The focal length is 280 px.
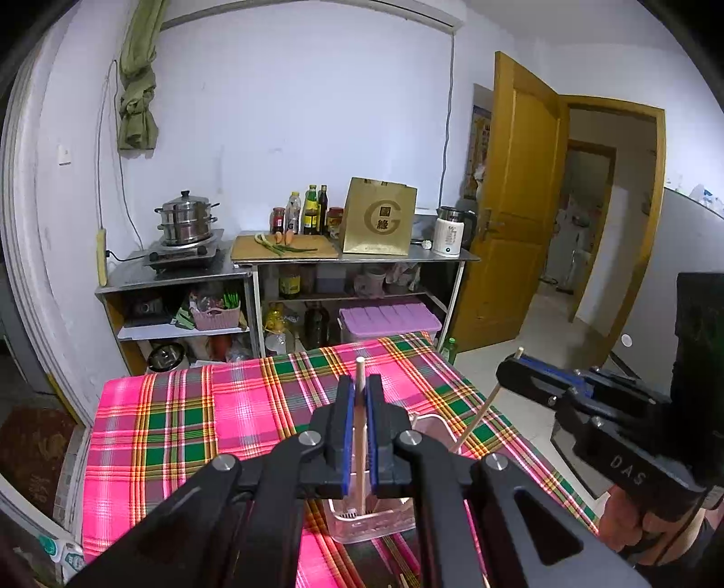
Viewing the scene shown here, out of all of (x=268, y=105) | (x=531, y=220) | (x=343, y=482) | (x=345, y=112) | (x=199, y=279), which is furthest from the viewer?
(x=531, y=220)

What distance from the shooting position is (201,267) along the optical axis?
99.2cm

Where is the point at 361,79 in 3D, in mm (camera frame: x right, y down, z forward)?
(18, -1253, 1124)

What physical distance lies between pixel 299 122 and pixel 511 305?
1824 millimetres

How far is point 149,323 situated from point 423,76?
78.26 inches

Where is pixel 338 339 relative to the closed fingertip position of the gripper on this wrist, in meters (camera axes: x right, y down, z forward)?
(-0.115, 0.137, 1.521)

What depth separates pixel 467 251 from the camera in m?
1.389

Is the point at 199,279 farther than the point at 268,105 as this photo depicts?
No

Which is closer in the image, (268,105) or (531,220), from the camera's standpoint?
(268,105)

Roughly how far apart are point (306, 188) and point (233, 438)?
130.3cm

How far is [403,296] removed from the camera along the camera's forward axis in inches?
68.06

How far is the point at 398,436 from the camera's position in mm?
79

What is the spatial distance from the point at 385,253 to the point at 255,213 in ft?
2.377

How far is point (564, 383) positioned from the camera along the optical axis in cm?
11.4

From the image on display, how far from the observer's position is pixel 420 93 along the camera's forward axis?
1.235 meters

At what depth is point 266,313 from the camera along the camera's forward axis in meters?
1.483

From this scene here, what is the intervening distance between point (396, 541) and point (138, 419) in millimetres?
477

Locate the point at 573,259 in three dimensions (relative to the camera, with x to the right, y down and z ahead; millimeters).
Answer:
(3175, -759, 3138)

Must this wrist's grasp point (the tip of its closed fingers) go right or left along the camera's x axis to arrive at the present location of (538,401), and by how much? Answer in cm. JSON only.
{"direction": "right", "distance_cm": 9.6}

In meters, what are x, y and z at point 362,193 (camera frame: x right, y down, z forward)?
(0.017, -0.470, 1.050)

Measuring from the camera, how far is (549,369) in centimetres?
13.0

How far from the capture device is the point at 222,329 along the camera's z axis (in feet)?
3.642

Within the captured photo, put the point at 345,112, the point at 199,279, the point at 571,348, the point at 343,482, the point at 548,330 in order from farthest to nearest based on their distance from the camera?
the point at 548,330
the point at 571,348
the point at 345,112
the point at 199,279
the point at 343,482

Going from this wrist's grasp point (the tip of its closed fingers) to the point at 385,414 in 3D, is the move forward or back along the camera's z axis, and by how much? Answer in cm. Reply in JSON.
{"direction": "back", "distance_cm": 3.8}

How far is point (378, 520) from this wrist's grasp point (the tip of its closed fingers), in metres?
0.222

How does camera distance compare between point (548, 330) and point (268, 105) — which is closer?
point (268, 105)

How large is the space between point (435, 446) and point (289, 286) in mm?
1435
